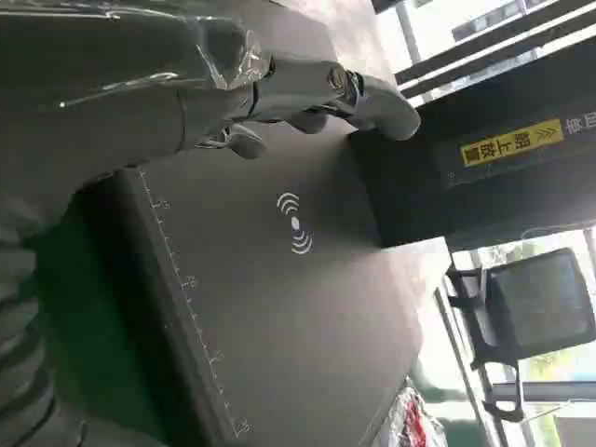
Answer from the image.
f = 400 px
Say which is more distant from the camera: the point at <145, 347> or the point at <387, 328>. Answer: The point at <387, 328>.
What's the camera's distance to the plate at <291, 278> (metres)? Answer: Approx. 0.356 meters.
Compare the depth of the point at <137, 183> and the point at <326, 192>. Which is farther? Answer: The point at <326, 192>.
Taking 0.4 meters as the threshold, is the point at <243, 359> beyond it from the camera? Answer: No.
Range to the point at <195, 384> (metres)? Answer: Approx. 0.257 meters.
Q: distance between the point at <195, 384> and the plate at <291, 278> (metres)? Answer: Approx. 0.127 meters.
What's the camera's distance to the point at <396, 169> (metres)? Answer: Approx. 0.459 meters.
Estimate the distance that separates the point at <137, 183> and the point at <243, 359>. (in metres) Answer: Approx. 0.141 meters.
